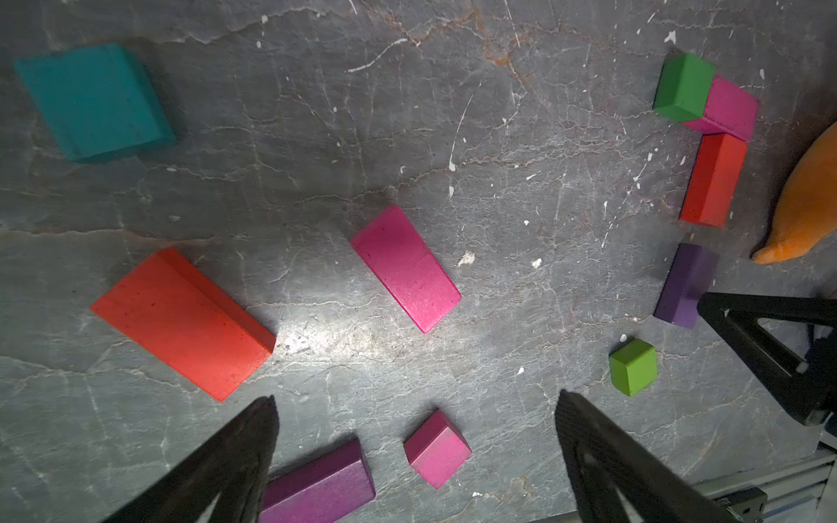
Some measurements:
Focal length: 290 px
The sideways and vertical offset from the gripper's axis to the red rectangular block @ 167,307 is 10 centimetres left and 2 centimetres up.
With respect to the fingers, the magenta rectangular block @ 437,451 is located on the right.
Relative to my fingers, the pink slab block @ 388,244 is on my left.
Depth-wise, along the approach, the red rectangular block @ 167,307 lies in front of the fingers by 3 centimetres.
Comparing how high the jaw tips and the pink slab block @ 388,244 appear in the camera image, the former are lower.
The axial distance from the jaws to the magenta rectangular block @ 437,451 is 4 centimetres.
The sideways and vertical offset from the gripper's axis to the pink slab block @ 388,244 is 1 centimetre left and 3 centimetres up.
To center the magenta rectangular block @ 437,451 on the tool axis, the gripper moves 1 centimetre right and 9 centimetres down.
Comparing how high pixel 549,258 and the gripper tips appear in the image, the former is higher.
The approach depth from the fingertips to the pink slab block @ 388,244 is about 7 centimetres.
